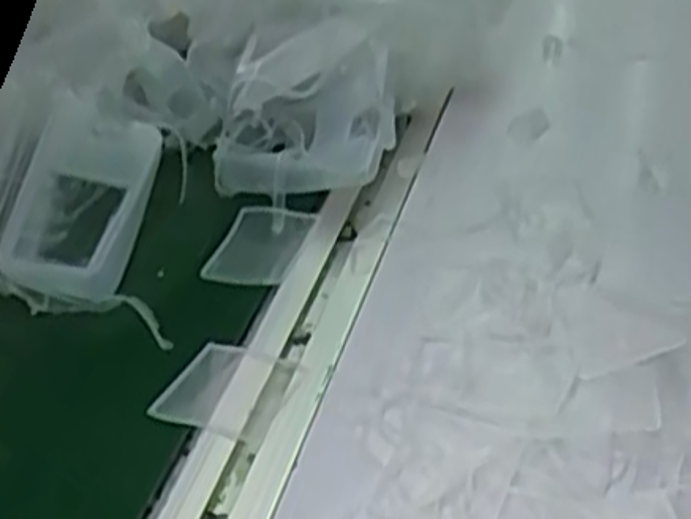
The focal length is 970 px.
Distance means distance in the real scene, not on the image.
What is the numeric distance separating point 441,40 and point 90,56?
0.193 meters

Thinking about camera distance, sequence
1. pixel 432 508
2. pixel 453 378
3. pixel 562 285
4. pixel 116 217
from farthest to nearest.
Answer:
1. pixel 116 217
2. pixel 562 285
3. pixel 453 378
4. pixel 432 508

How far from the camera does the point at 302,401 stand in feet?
1.271

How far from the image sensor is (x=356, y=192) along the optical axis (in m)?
0.516

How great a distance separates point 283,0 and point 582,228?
0.209 metres

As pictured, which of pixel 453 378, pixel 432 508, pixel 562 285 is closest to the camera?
pixel 432 508

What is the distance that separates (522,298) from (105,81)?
0.824ft

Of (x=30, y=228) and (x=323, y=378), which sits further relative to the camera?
(x=30, y=228)

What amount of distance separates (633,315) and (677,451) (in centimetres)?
7.1

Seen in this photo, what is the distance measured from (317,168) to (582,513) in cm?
23.3

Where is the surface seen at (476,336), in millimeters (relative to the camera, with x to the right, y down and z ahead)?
(55, 32, 405)

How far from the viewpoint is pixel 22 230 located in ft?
1.539

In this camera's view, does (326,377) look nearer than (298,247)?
Yes

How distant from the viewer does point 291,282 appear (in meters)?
0.455

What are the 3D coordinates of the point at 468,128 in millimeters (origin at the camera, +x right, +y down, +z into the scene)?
(71, -75, 552)

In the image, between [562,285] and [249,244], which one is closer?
[562,285]

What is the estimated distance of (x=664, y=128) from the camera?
841 millimetres

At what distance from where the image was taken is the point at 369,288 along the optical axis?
447mm

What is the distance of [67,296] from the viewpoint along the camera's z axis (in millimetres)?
460

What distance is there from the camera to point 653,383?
1.227ft

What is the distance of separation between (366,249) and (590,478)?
17.6cm

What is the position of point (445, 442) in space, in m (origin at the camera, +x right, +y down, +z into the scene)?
(0.037, 0.067, 0.355)

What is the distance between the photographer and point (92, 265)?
17.77 inches
